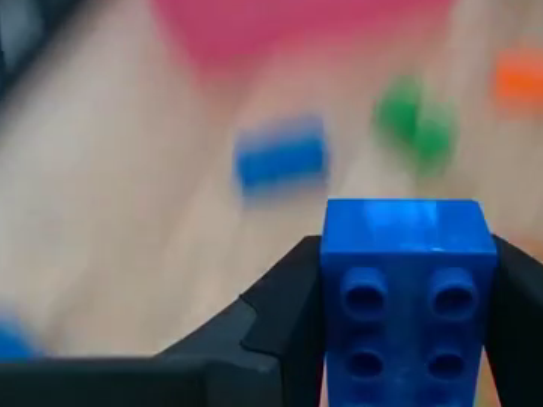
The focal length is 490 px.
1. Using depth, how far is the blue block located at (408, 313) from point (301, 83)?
0.350 m
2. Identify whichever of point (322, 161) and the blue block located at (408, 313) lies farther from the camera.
point (322, 161)
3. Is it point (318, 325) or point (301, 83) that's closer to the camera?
point (318, 325)
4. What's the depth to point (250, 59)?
0.430 m
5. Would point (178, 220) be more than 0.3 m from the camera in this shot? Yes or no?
yes
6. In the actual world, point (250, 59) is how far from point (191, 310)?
0.219 m
